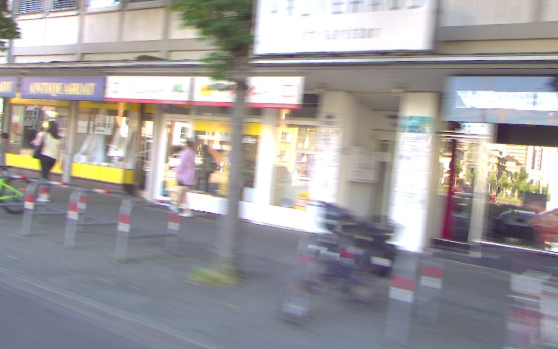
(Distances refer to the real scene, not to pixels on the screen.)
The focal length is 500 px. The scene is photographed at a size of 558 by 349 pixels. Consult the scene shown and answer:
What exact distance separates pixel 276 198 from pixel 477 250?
4706 millimetres

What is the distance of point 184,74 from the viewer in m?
11.0

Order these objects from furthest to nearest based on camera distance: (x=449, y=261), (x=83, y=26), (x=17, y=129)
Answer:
(x=17, y=129) > (x=83, y=26) > (x=449, y=261)

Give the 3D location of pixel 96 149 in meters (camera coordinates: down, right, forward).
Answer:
(-0.70, -5.39, 15.65)

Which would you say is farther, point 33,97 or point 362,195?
point 33,97

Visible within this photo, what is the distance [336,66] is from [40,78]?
28.9 feet

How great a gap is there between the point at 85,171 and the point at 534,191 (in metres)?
11.9

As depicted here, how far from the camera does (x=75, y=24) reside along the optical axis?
15643 millimetres

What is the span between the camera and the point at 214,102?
10191 mm

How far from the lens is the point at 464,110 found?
731 cm

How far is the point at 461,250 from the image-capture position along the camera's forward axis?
913 cm

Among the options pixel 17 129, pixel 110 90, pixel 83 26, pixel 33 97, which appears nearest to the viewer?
pixel 110 90

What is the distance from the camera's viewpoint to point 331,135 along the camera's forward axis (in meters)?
10.4

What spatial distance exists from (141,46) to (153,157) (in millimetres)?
2886

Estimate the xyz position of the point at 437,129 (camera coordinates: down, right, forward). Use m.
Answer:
(-0.83, 3.04, 9.46)

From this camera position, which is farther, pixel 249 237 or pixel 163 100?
pixel 163 100

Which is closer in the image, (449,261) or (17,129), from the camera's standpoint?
(449,261)

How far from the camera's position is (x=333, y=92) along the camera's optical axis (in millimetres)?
10458

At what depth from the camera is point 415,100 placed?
9379 mm

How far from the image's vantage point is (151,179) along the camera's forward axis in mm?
13486

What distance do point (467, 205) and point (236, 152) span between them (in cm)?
996

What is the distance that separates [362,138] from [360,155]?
87cm

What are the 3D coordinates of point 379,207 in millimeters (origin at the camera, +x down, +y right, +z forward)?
(828, 2657, 13081)
